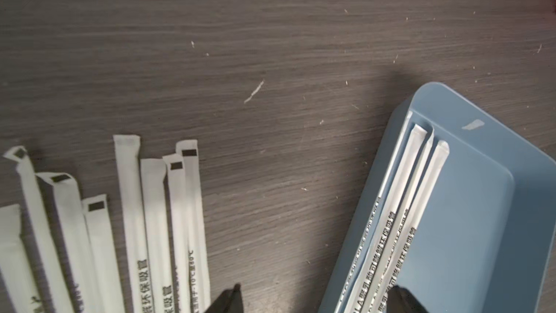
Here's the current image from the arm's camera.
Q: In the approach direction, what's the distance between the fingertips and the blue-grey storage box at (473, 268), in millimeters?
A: Around 116 mm.
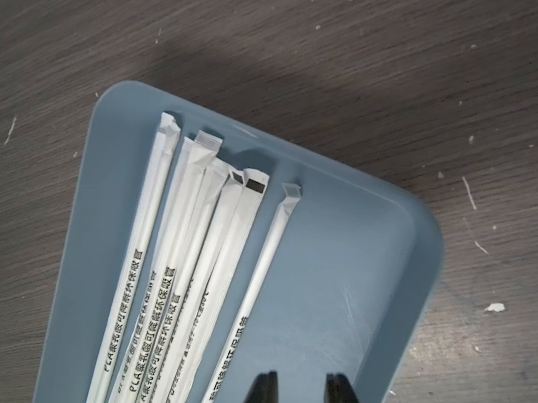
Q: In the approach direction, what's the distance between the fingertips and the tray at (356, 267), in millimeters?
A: Around 86 mm.
